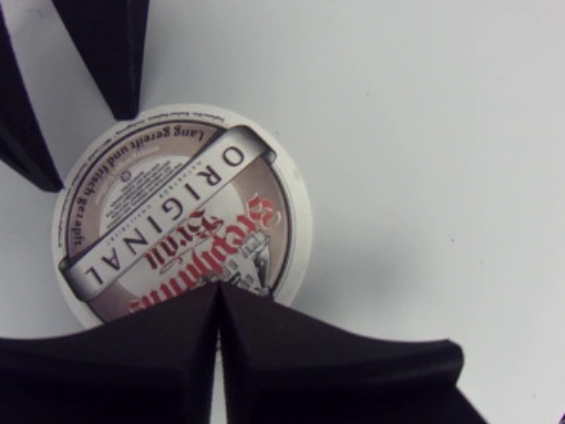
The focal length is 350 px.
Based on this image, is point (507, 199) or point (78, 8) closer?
point (78, 8)

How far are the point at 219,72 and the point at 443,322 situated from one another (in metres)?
0.132

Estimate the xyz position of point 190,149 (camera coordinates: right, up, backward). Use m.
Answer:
(-0.034, 0.024, -0.126)

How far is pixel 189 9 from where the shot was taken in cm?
14.4

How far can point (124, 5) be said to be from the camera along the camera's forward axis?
0.095 metres

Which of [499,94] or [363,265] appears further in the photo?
[499,94]

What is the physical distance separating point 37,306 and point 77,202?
0.046 meters

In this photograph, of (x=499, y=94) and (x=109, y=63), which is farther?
(x=499, y=94)

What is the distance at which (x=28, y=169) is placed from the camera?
3.16 inches

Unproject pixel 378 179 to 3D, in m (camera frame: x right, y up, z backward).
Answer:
(0.036, 0.012, -0.127)

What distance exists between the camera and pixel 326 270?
11.8 centimetres

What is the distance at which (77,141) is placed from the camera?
0.126 m

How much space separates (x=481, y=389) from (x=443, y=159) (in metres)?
0.093

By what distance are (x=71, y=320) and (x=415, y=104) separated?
162 mm

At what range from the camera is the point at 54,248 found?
115 mm

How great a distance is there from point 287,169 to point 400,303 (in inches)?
2.50

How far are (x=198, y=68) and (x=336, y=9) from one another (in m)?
0.073

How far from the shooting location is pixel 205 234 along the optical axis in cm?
11.9

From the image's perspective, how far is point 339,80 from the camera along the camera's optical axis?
13.6 cm

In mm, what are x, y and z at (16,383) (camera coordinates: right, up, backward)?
(-43, -30, -41)

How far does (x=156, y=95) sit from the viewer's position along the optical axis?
13.2 cm
